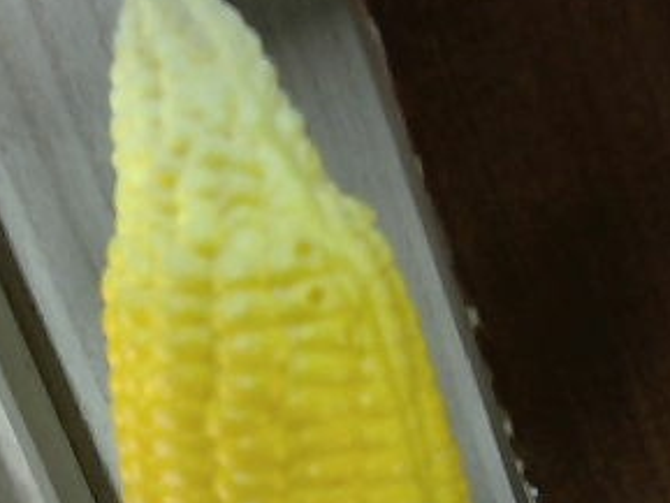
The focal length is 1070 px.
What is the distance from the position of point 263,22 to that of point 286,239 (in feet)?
0.403

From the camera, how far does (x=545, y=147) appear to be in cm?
16.3

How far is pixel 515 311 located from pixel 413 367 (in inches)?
1.42

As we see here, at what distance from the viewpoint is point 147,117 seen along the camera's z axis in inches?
5.13

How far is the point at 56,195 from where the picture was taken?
237 millimetres

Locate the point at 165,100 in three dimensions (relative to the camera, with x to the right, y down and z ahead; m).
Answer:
(-0.020, -0.018, 0.130)

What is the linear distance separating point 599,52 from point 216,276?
0.072 metres

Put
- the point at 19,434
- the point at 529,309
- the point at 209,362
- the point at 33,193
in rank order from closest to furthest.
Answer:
the point at 209,362 → the point at 529,309 → the point at 19,434 → the point at 33,193

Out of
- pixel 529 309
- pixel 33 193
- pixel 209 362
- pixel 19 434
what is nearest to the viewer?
pixel 209 362

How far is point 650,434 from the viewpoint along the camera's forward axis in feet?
0.551

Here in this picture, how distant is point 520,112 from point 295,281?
0.054 meters

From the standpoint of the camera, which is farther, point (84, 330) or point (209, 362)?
point (84, 330)

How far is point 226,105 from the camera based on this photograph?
130 mm

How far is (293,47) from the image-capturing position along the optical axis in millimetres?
240

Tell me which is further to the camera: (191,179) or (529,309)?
(529,309)

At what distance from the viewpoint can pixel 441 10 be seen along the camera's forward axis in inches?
6.27

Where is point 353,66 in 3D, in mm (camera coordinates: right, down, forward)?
(4, -40, 242)

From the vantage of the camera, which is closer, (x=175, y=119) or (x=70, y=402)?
(x=175, y=119)

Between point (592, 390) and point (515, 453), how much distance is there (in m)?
0.015

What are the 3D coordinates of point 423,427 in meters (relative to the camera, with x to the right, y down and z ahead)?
(0.011, 0.021, 0.131)

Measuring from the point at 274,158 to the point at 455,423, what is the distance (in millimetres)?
111

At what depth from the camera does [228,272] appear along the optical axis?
4.88 inches

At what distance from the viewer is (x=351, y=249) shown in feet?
0.422
